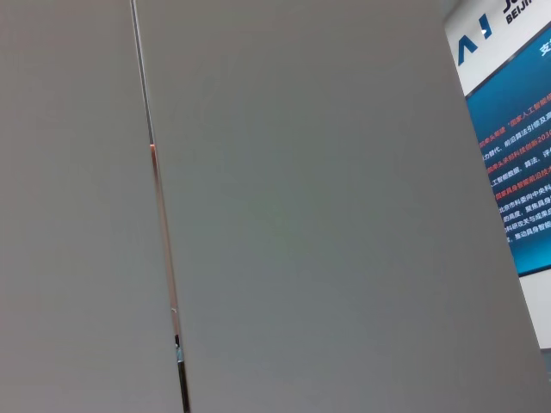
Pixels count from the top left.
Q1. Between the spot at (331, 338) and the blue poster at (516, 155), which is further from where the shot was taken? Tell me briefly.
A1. The blue poster at (516, 155) is further away.

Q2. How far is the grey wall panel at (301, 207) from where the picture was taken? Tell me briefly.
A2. Depth: 545 millimeters.

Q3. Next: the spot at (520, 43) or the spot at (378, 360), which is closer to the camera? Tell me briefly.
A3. The spot at (378, 360) is in front.

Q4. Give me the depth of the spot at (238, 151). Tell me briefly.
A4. I'd estimate 534 millimeters.

